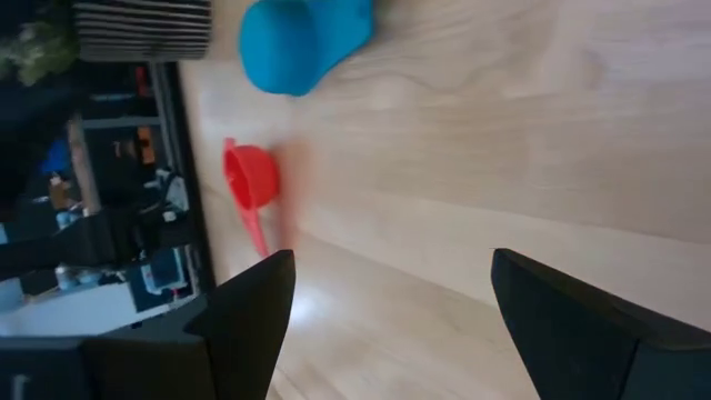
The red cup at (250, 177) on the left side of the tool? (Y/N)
Y
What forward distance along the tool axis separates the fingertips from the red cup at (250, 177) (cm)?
That'd be 18.6 centimetres.
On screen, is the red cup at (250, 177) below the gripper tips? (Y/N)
N.
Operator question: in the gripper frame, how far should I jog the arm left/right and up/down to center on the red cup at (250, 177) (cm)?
Go 9.8 centimetres to the left and 2.8 centimetres down.
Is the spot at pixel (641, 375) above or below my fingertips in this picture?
The spot at pixel (641, 375) appears below the fingertips in the picture.
